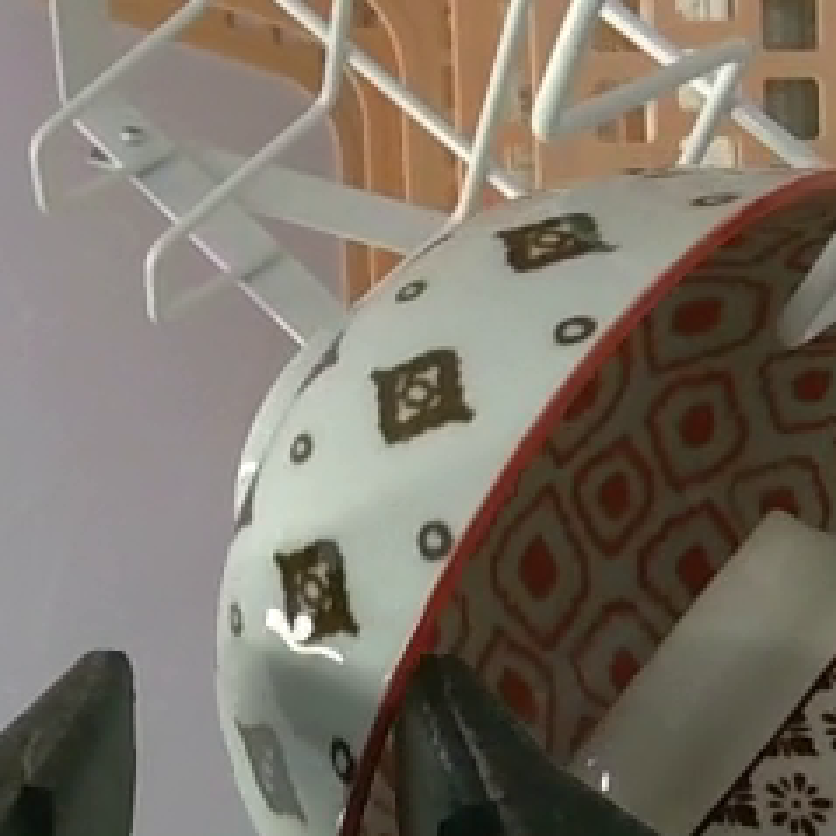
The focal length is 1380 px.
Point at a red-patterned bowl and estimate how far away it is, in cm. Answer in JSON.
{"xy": [505, 477], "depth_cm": 13.1}
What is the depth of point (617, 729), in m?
0.152
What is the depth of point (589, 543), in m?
0.179
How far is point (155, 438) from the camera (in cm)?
63.0
